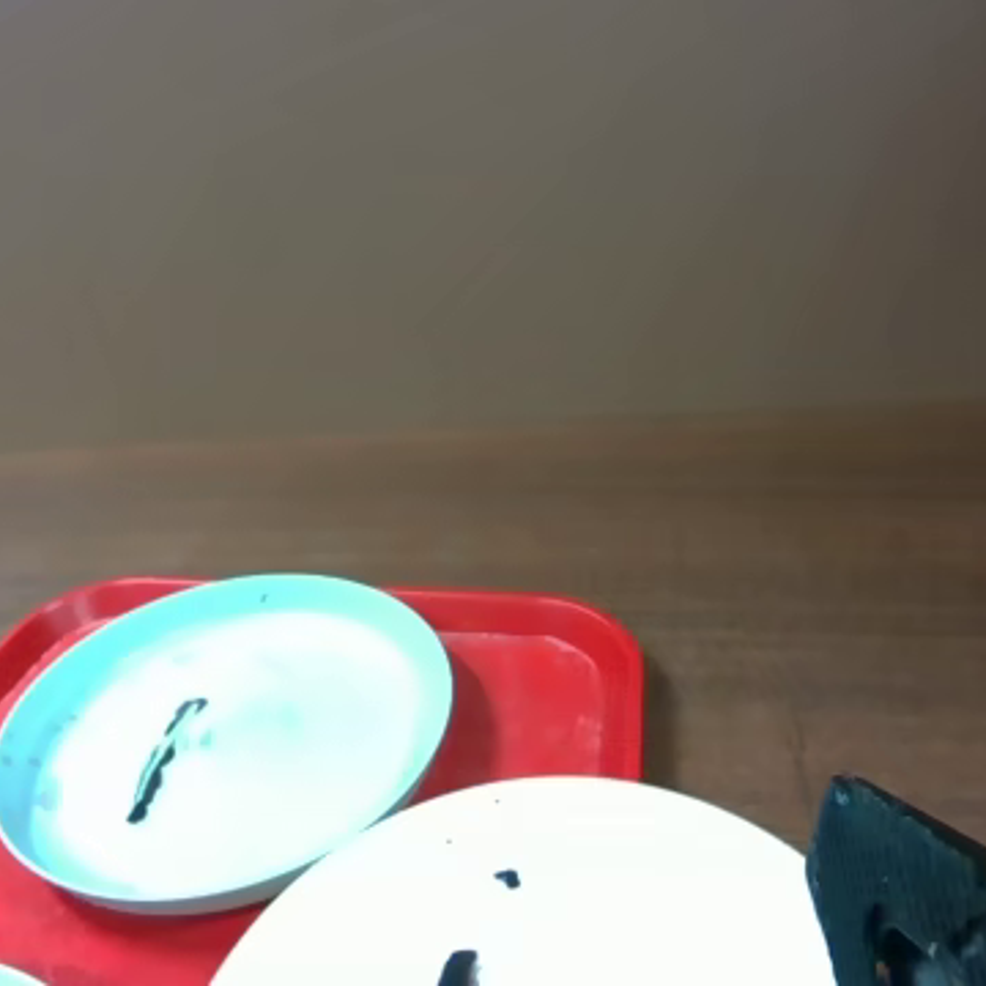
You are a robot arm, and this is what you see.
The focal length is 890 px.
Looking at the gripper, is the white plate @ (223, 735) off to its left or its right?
Left.
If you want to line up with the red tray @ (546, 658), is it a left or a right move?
Right, that's it.
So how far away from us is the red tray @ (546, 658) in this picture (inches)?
15.6 inches from the camera.
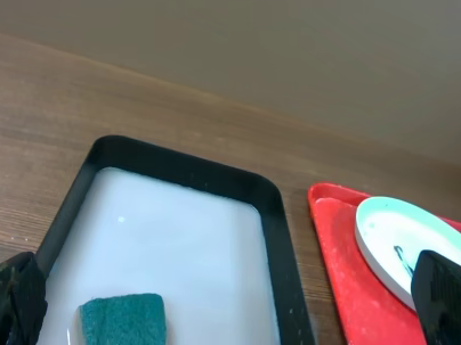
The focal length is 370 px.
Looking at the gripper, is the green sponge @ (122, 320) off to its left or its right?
Left.
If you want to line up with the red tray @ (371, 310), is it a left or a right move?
Right, that's it.
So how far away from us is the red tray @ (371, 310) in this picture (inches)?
13.0 inches from the camera.
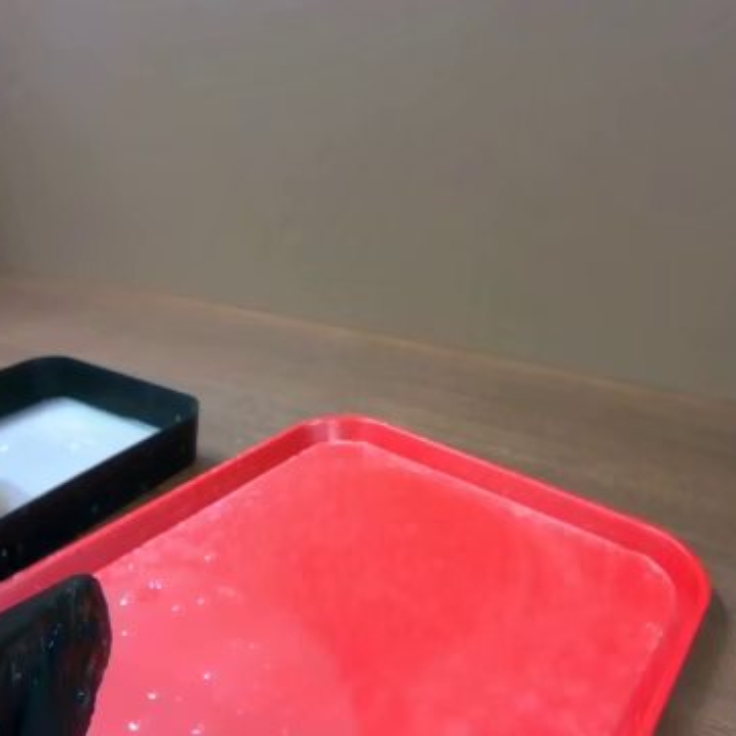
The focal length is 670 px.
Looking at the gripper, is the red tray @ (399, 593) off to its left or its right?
Left.
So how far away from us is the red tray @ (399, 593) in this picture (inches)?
14.4 inches from the camera.
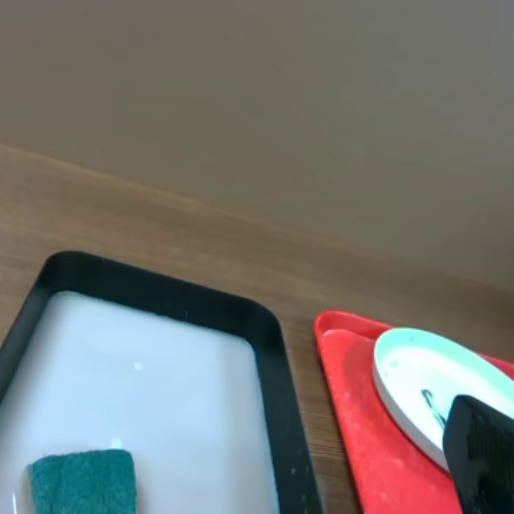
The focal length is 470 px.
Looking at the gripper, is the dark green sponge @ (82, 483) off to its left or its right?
Left.
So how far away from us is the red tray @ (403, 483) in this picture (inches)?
12.8 inches from the camera.
